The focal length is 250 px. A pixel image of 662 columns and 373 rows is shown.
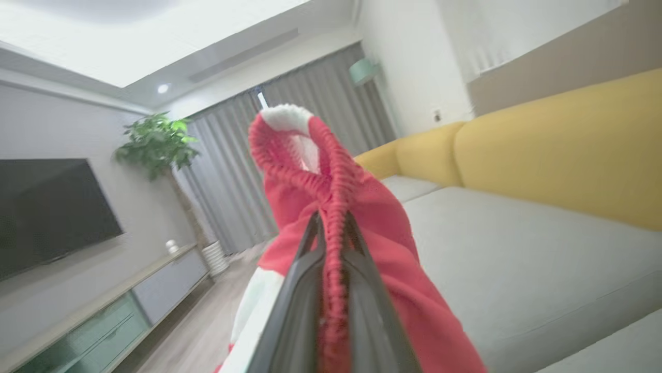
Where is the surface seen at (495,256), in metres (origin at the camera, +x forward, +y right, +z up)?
(0.689, 0.455, -0.164)

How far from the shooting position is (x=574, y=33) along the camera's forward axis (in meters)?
0.893

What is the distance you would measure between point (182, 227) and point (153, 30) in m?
2.121

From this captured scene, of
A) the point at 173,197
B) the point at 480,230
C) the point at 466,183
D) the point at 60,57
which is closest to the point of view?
the point at 480,230

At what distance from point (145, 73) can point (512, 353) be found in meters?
3.545

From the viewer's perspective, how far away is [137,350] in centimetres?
187.1

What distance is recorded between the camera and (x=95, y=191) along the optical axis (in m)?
2.063

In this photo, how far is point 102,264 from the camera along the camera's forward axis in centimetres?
197.6

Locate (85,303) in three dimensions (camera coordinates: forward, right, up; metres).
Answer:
(1.740, -1.789, -0.769)

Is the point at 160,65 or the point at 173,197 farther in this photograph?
the point at 173,197

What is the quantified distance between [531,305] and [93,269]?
2.686 m

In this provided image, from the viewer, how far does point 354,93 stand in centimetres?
353.6

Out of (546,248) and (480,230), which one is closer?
(546,248)

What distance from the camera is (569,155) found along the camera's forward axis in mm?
771

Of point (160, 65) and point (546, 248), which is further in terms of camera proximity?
point (160, 65)

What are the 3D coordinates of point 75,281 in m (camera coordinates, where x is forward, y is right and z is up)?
(1.731, -1.853, -0.608)

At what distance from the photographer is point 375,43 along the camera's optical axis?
2926mm

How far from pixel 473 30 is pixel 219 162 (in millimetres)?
3309

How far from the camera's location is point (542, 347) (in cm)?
46.5

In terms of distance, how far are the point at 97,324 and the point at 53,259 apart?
58.1 cm

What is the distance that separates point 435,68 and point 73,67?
306.3cm

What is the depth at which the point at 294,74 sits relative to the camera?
349.5 cm

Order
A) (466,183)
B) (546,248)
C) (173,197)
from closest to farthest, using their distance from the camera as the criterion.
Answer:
1. (546,248)
2. (466,183)
3. (173,197)
